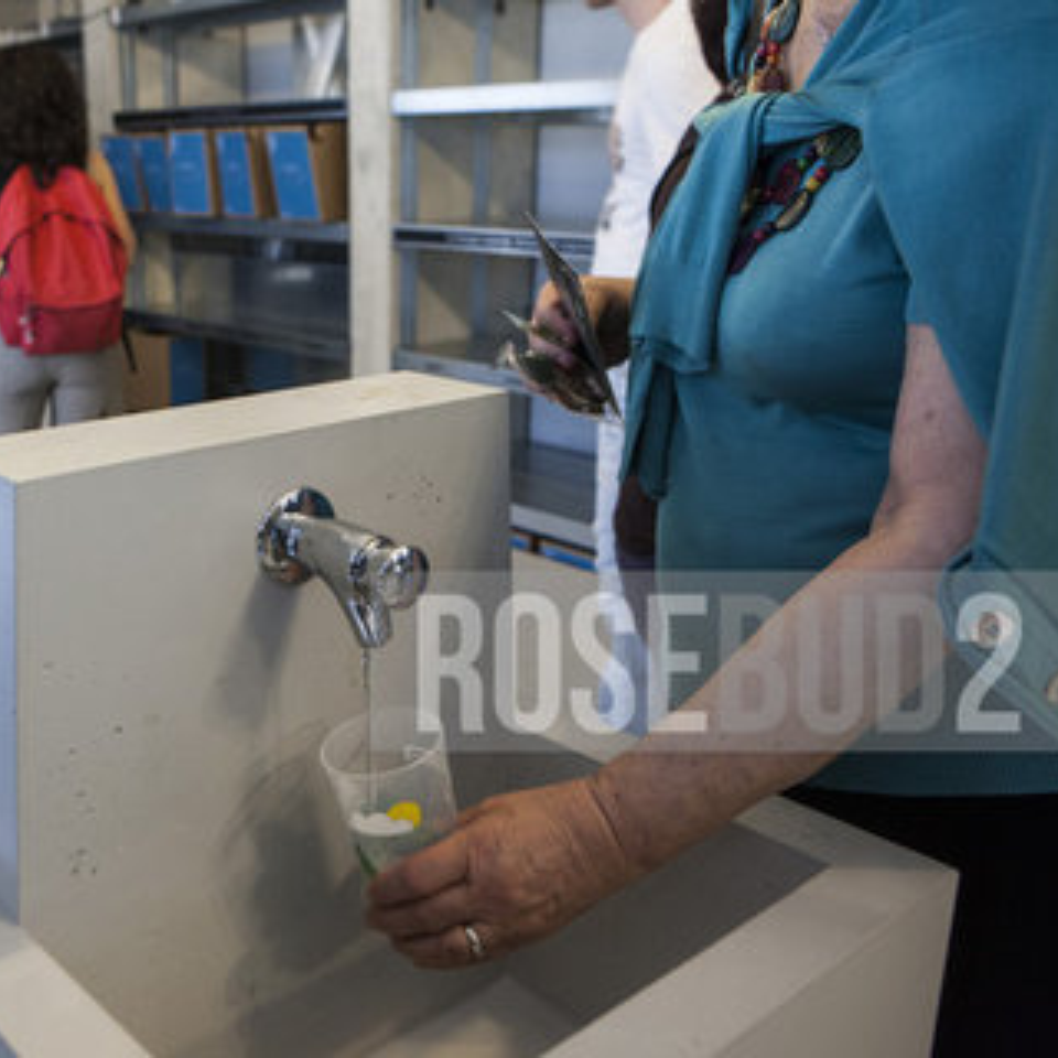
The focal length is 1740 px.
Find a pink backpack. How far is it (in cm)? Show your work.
Location: (54, 266)
Opposite edges: (28, 166), (64, 352)
Span in the image = √((64 - 28)² + (352 - 166)²) = 189 px
Real span ≈ 43.8 cm
Depth = focal length × real span / span in the image = 1740 × 43.8 / 189 = 403.2 cm
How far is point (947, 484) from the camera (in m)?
1.492
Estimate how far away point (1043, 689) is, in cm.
145.5
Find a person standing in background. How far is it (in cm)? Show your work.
Location: (41, 147)
Opposite edges: (24, 47), (31, 428)
Span in the image = √((31 - 24)² + (428 - 47)²) = 381 px
Real span ≈ 87.1 cm
Depth = focal length × real span / span in the image = 1740 × 87.1 / 381 = 397.8 cm
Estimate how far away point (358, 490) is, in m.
1.694
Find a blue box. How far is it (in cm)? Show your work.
Location: (309, 170)
Opposite edges: (305, 127), (315, 219)
Span in the image = √((315 - 305)² + (219 - 127)²) = 93 px
Real span ≈ 25.3 cm
Depth = focal length × real span / span in the image = 1740 × 25.3 / 93 = 473.4 cm
